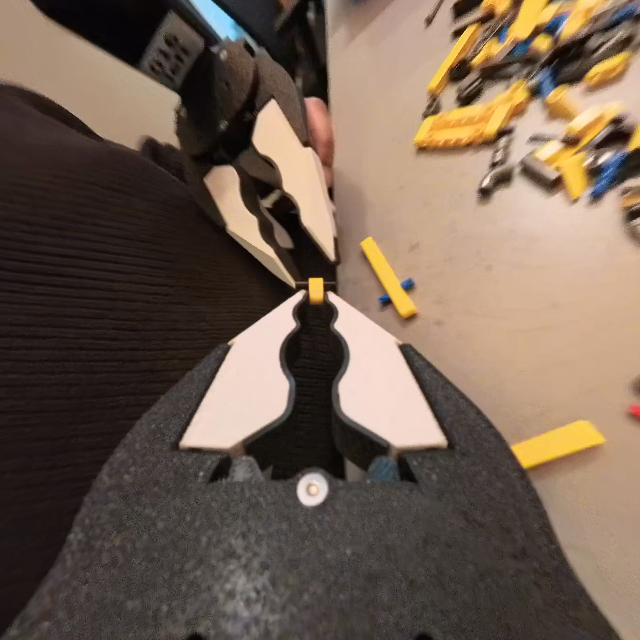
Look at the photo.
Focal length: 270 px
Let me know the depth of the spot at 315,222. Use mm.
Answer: I'd say 152 millimeters.
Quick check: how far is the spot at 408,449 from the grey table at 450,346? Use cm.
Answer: They're about 9.5 centimeters apart.
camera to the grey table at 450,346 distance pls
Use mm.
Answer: 144 millimeters.
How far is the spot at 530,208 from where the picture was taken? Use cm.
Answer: Maybe 14.4 centimeters.
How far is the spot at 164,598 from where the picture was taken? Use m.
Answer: Roughly 0.040 meters.
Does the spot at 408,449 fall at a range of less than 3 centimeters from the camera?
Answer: No.
